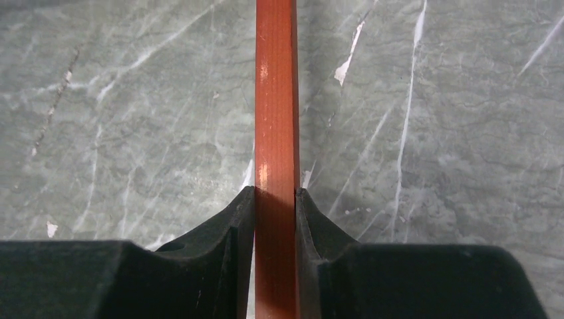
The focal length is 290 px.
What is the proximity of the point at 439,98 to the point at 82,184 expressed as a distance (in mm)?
267

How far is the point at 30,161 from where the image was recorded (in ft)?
0.781

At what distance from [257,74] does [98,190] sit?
0.164 metres

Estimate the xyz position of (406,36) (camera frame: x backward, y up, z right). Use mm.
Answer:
(-190, 81, 79)

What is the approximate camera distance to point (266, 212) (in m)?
0.135

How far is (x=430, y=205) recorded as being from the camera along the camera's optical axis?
0.571ft

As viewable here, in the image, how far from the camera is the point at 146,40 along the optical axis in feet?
0.758

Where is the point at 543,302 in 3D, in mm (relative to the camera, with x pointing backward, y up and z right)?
(-157, -79, 140)

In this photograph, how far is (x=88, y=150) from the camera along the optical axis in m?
0.228

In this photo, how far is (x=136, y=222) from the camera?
21.1 cm

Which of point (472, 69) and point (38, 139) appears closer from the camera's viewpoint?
point (472, 69)

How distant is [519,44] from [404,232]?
0.445ft

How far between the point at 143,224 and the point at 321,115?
151 millimetres

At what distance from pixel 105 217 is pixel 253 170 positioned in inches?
4.80

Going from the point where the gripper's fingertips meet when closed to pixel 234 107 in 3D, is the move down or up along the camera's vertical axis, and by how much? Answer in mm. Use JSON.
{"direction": "up", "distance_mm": 55}

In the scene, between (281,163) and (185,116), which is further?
(185,116)

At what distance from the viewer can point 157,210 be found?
0.209 m

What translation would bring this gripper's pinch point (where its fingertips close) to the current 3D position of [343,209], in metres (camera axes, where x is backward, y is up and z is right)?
(-0.035, -0.014, 0.042)

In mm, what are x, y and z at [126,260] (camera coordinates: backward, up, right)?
(-37, -13, -21)

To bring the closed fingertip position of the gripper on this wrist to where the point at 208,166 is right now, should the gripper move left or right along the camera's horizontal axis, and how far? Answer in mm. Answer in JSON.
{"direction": "left", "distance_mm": 50}

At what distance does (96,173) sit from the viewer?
22.4 centimetres

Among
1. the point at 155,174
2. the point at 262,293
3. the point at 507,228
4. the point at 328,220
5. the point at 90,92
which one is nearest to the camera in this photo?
the point at 328,220

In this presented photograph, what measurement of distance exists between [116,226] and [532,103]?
0.290 m

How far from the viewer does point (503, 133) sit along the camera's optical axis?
171 millimetres

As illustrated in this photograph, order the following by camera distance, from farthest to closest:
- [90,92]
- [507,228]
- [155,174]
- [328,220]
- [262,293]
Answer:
[90,92] > [155,174] > [507,228] > [262,293] > [328,220]

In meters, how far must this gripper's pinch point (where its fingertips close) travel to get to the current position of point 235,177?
0.060

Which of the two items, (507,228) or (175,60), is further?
(175,60)
